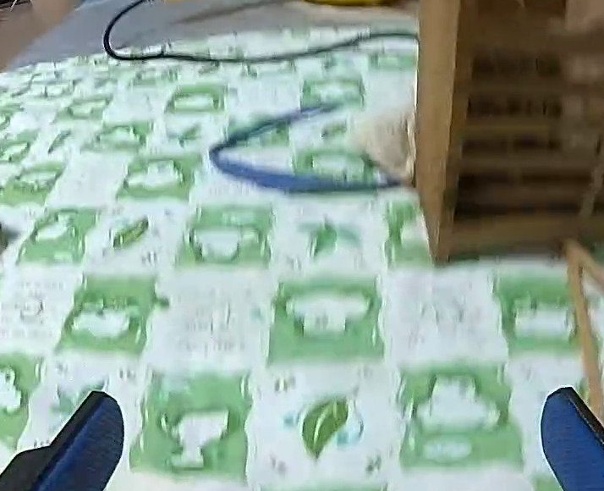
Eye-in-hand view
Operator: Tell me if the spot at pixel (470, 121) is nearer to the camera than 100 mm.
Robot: no
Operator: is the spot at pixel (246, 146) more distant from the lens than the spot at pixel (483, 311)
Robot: yes
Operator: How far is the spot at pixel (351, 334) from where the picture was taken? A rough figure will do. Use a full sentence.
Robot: The range from the camera to the spot at pixel (351, 334) is 202 mm.
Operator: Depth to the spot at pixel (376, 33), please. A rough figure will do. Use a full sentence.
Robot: The depth of the spot at pixel (376, 33) is 413 mm.
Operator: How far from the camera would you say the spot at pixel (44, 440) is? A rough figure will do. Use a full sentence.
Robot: From the lens, the spot at pixel (44, 440) is about 173 mm away.
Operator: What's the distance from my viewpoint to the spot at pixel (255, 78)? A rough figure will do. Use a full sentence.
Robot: In this image, the depth of the spot at pixel (255, 78) is roughly 370 mm.
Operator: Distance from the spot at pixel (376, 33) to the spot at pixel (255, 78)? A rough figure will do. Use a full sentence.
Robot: Measured point to point, the spot at pixel (255, 78) and the spot at pixel (376, 33) are 120 mm apart.
